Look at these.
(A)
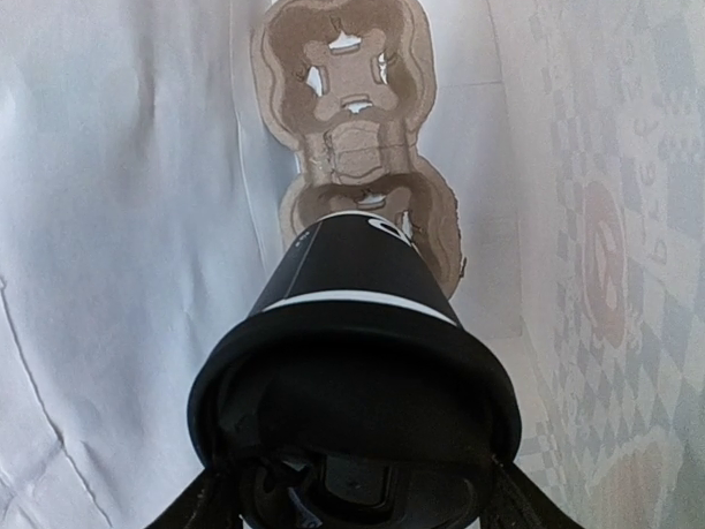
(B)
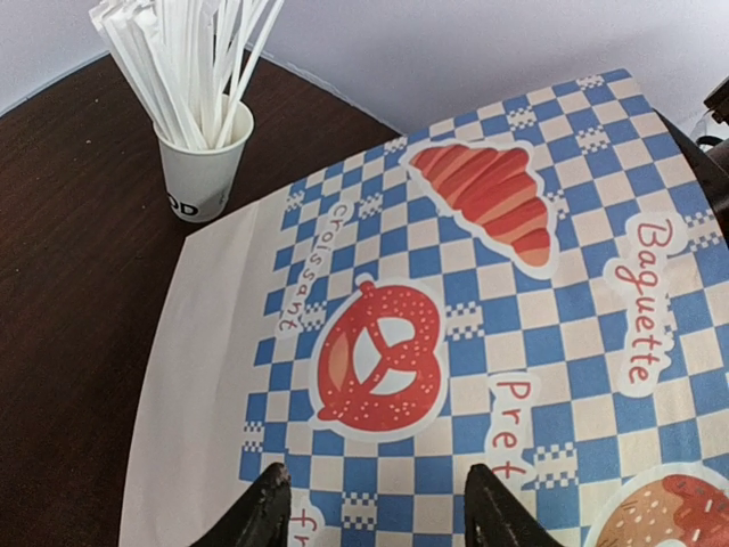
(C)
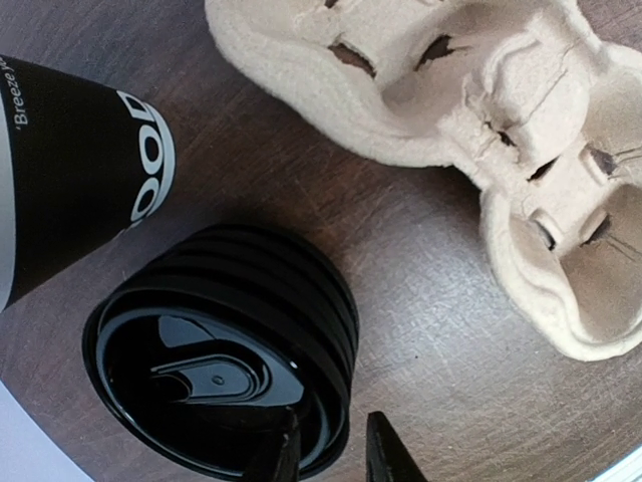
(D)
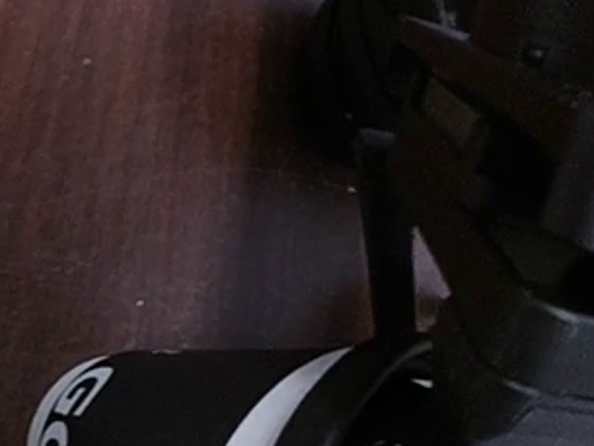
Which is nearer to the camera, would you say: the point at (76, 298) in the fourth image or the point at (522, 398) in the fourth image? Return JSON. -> {"answer": "point at (522, 398) in the fourth image"}
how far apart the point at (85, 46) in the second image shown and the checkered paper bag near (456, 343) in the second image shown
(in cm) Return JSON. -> {"answer_cm": 67.2}
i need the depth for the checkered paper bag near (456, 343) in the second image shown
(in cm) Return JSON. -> {"answer_cm": 12.8}
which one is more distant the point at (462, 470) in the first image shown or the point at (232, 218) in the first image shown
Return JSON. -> {"answer": "point at (232, 218) in the first image shown"}
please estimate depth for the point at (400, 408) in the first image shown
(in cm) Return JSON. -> {"answer_cm": 7.2}
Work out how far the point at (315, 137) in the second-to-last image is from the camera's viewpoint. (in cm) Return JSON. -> {"answer_cm": 13.1}
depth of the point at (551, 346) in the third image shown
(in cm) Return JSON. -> {"answer_cm": 14.8}
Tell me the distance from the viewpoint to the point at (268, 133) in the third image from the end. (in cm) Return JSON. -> {"answer_cm": 46.2}
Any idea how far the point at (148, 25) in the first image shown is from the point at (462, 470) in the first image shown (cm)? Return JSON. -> {"answer_cm": 28.8}
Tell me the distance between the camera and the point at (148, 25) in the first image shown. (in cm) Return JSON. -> {"answer_cm": 20.2}
